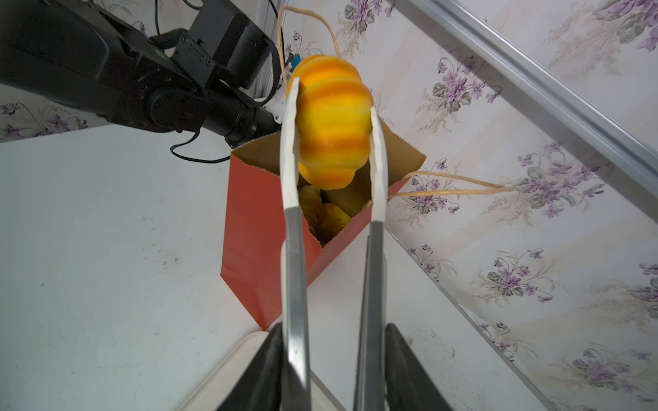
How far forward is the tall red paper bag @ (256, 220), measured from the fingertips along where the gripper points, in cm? 11.8 cm
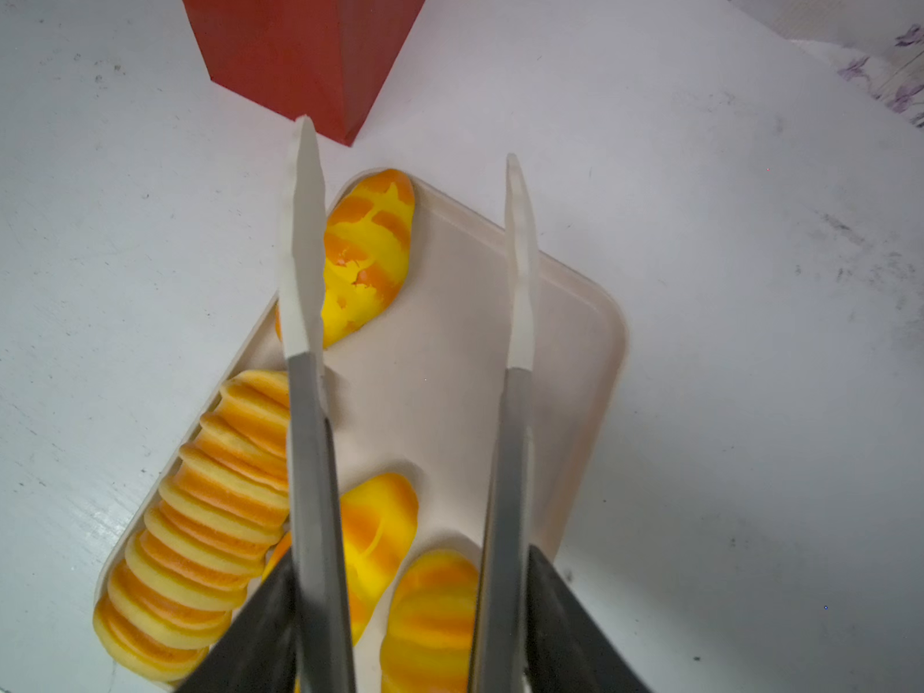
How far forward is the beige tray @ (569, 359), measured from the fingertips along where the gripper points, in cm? 18.0 cm
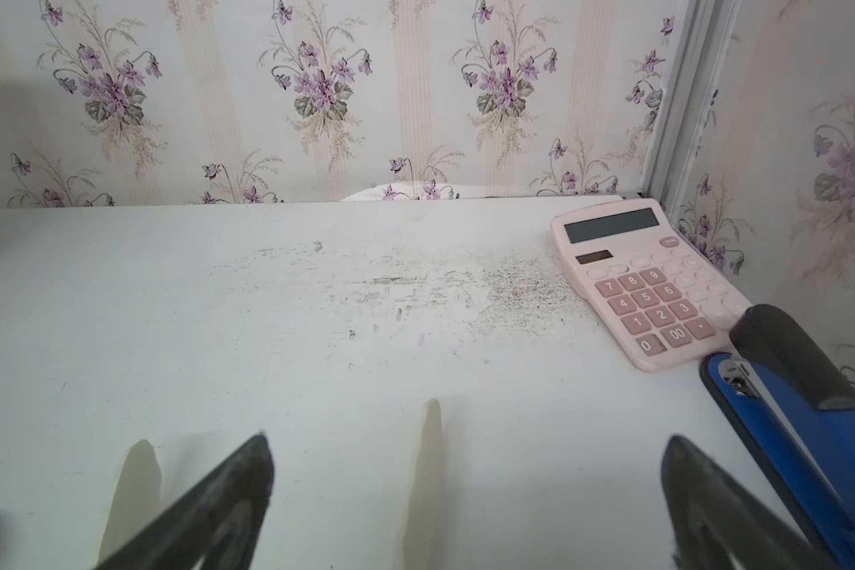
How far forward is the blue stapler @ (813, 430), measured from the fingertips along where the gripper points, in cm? 7.2 cm
